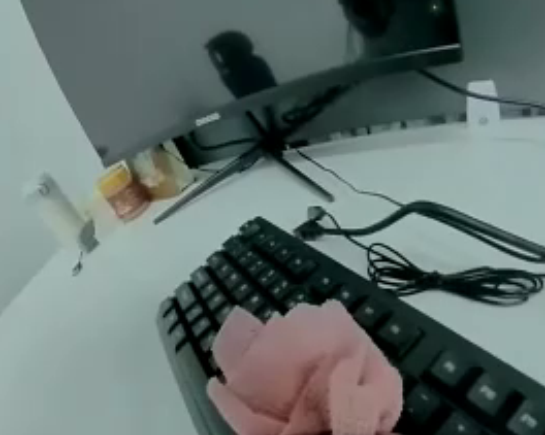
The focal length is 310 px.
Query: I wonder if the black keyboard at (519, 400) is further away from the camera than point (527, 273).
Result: No
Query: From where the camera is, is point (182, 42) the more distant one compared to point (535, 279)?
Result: Yes
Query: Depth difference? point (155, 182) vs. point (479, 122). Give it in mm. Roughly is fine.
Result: 289 mm.
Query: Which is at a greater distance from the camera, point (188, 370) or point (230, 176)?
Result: Point (230, 176) is further away.
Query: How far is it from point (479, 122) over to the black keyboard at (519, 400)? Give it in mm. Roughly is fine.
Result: Looks like 371 mm.
